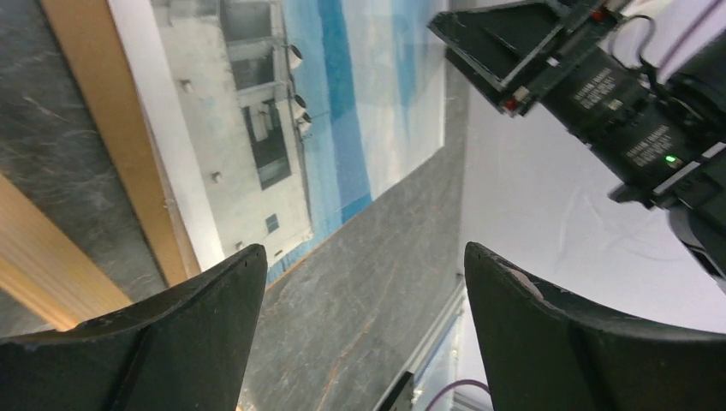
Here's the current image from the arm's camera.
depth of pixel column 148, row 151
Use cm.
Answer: 14.3cm
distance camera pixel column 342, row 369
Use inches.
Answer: 12.6in
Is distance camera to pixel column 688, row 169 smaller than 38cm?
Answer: yes
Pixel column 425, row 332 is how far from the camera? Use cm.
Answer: 50.0cm
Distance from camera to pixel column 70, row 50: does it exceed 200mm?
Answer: no
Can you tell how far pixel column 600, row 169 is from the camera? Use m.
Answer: 0.452m
